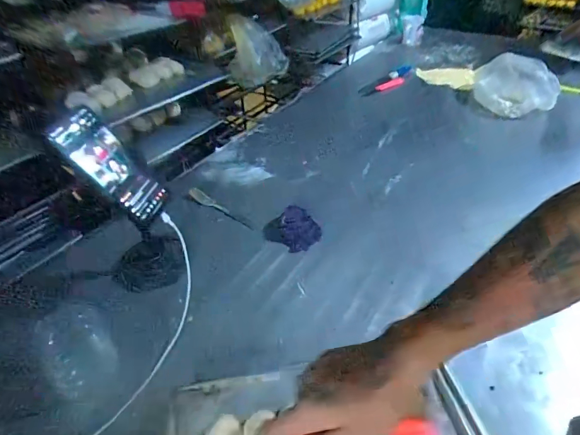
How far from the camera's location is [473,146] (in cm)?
96.3

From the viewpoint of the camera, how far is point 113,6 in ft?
2.286

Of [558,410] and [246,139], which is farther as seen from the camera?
[246,139]

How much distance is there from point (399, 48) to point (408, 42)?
2.67 inches

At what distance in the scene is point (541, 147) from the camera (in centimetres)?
99.3

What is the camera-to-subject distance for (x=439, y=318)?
0.330 meters

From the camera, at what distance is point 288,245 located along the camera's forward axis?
2.247 feet

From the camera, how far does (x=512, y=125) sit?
3.310 feet

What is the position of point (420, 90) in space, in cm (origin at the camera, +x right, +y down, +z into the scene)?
(40.0, -38.8, 116.3)

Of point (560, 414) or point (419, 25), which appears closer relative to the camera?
point (560, 414)

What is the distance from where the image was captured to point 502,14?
2.143 m

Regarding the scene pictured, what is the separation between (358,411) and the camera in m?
0.315

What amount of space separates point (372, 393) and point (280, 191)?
22.15 inches

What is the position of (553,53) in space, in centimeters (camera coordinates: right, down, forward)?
(83.9, -52.0, 121.0)

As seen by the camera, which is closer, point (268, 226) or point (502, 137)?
point (268, 226)

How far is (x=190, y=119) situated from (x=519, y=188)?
807mm

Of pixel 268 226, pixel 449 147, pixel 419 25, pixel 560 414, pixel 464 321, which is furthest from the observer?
pixel 419 25

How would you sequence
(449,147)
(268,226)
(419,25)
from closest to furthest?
1. (268,226)
2. (449,147)
3. (419,25)

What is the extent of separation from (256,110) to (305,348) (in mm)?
1143

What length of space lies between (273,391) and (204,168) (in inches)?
21.40

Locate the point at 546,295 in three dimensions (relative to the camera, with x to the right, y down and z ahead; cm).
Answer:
(22.8, 6.9, 33.8)

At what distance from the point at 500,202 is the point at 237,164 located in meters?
0.631

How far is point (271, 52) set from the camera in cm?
93.7
